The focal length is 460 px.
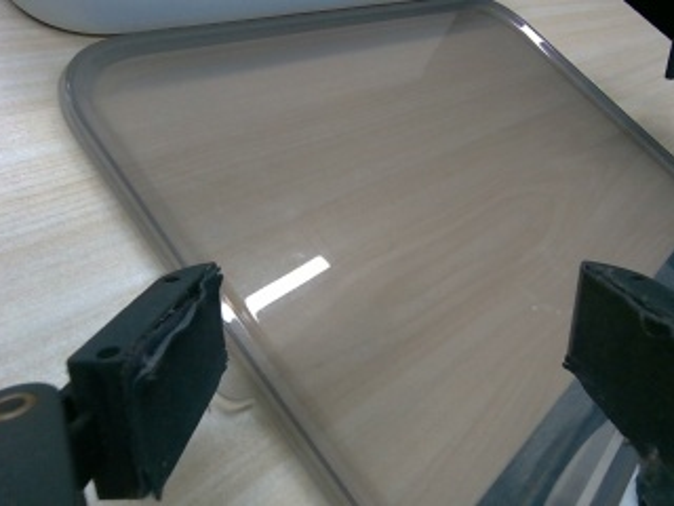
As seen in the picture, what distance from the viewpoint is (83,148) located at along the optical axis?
15.7cm

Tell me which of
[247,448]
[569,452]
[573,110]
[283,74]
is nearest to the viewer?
[247,448]

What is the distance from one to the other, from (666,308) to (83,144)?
17.0 centimetres

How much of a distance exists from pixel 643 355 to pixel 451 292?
10.6 cm

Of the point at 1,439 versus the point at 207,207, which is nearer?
the point at 1,439

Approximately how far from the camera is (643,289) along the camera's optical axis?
77 mm

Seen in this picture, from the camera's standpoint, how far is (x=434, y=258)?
0.184 meters

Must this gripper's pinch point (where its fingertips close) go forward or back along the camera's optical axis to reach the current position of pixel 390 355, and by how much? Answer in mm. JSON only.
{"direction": "forward", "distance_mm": 41}

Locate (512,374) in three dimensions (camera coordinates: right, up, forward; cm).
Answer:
(6.6, -4.5, 16.7)

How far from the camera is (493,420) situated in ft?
0.504

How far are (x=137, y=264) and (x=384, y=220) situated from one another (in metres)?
0.093

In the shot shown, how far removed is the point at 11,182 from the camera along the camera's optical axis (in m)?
0.142

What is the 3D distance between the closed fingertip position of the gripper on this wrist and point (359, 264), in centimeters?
5.8

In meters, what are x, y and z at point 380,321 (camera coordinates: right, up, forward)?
(0.015, -0.024, 0.159)

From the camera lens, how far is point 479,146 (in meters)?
0.238

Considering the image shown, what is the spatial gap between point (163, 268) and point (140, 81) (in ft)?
0.275

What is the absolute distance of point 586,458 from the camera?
157 millimetres

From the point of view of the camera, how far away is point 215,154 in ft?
0.572

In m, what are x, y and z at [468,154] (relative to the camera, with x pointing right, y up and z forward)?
(0.068, 0.050, 0.231)

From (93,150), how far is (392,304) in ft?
0.377

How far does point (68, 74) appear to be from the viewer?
0.170 metres

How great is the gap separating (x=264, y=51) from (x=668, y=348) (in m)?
0.205

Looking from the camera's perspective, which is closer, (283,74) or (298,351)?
(298,351)

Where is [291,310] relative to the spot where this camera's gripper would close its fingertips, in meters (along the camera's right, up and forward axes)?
(-0.031, -0.011, 0.038)

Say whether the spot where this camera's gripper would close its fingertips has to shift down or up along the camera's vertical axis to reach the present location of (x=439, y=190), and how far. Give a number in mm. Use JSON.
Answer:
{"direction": "up", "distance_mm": 36}

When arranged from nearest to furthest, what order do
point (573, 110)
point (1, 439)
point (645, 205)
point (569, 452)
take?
point (1, 439), point (569, 452), point (645, 205), point (573, 110)

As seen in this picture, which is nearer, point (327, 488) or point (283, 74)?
point (327, 488)
